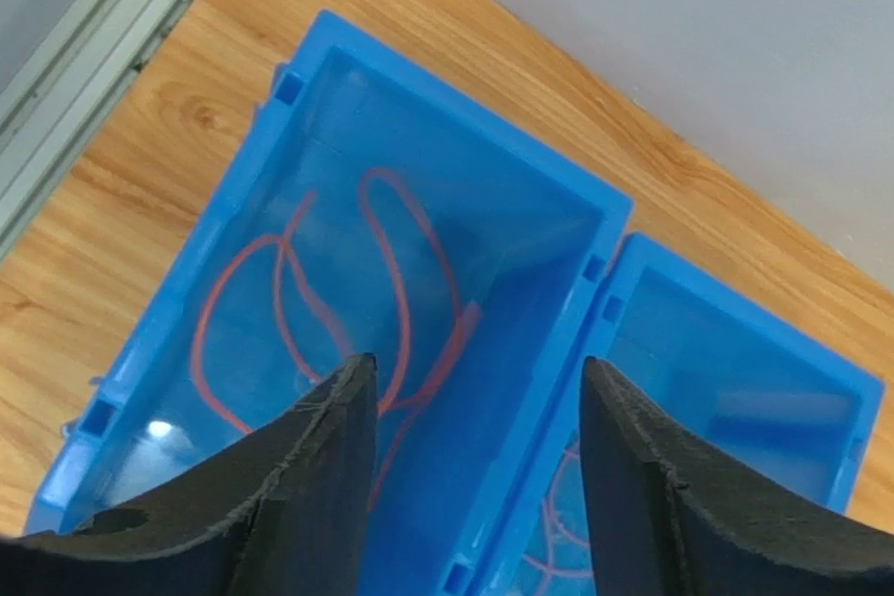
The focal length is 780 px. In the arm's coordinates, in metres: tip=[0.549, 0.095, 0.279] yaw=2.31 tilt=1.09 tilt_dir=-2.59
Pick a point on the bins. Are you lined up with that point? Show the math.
Bins: at (515, 435)
Going straight down, the gripper lands at: (305, 402)
Offset right in the image ≈ 0.069 m
Offset up in the image ≈ -0.013 m
Image right, in the arm's axes = (cos(yaw), sin(yaw)) = (cos(2.31), sin(2.31)) = (-0.674, 0.739)
Image up, in the arm's axes = (-sin(yaw), cos(yaw)) = (-0.739, -0.674)
Move = offset right · image right + offset up · image up = 0.069 · (-0.674, 0.739) + (-0.013) · (-0.739, -0.674) = (-0.037, 0.060) m
Goal = tip + move = (0.549, 0.095) + (-0.037, 0.060) = (0.512, 0.155) m
Length of the move = √((-0.037)² + 0.060²) = 0.070 m
Lined up (within 0.02 m)? 0.070 ≥ 0.02, so no
